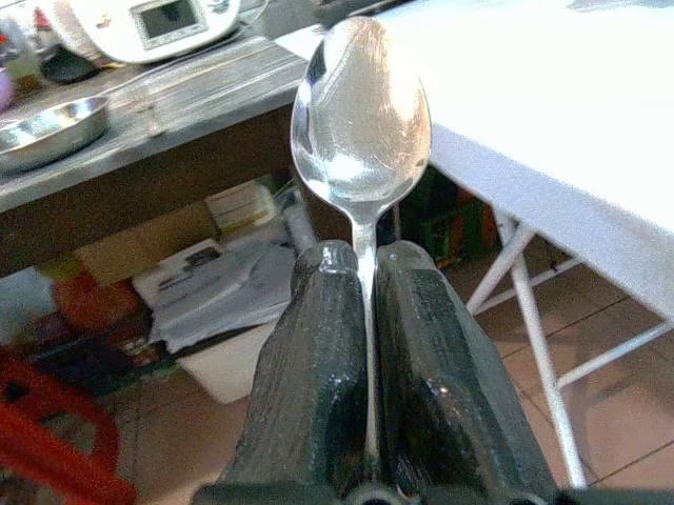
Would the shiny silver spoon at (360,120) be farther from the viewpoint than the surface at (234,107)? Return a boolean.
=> false
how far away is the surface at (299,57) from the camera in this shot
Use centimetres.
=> 55
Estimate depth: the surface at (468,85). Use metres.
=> 0.32
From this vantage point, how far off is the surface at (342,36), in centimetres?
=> 12
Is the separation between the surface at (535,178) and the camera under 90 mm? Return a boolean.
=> false
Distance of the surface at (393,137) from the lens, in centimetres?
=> 11
